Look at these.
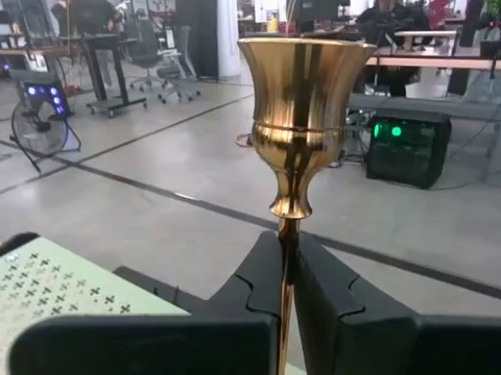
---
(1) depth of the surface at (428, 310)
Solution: 142 centimeters
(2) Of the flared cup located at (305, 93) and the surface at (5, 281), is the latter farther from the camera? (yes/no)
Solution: Yes
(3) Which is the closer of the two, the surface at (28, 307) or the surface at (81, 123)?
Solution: The surface at (28, 307)
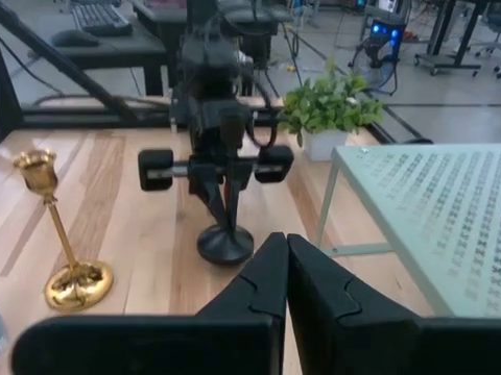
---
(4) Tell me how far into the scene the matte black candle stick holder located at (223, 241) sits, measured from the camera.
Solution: 42 centimeters
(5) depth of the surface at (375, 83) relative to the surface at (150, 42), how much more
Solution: 256 centimeters
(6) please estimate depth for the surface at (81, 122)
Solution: 68 centimeters
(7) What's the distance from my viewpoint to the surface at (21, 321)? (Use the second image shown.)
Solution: 33 centimeters
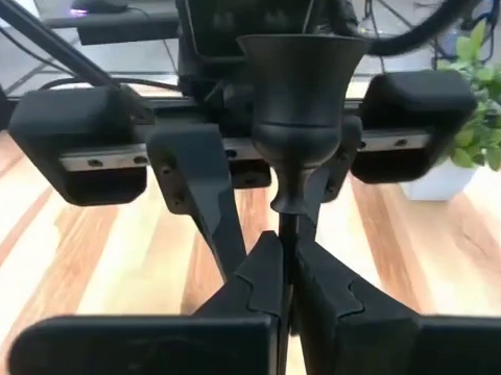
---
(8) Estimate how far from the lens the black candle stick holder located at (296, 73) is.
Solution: 8 centimeters
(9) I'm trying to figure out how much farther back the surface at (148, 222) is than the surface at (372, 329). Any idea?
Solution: 32 centimeters
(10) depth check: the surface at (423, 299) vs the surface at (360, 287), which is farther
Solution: The surface at (423, 299)
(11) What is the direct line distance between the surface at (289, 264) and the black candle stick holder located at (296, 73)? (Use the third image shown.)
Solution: 5 centimeters
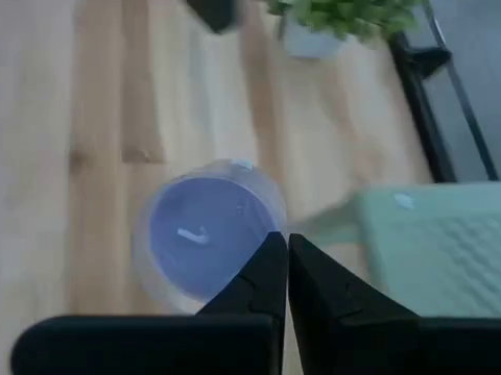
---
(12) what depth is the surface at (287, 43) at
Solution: 40 centimeters
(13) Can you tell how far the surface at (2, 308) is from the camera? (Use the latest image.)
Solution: 24 centimeters
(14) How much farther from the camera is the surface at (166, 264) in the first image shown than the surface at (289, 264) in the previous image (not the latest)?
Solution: 171 centimeters
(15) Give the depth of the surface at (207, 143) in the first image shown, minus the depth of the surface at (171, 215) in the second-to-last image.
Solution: 302 centimeters
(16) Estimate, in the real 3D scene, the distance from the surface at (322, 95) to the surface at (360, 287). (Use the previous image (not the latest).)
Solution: 5 centimeters
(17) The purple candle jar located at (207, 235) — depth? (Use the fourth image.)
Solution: 12 centimeters
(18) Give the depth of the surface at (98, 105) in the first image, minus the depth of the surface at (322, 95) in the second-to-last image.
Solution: 436 centimeters
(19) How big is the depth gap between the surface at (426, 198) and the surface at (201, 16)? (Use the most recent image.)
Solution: 8 centimeters
